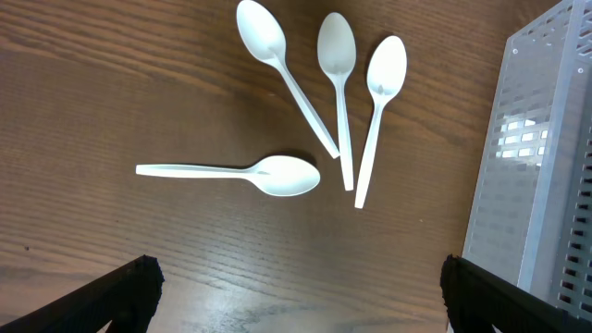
distance from camera to the white spoon at (284, 176) = 28.1cm
the white spoon at (284, 176) left/right of gripper = left
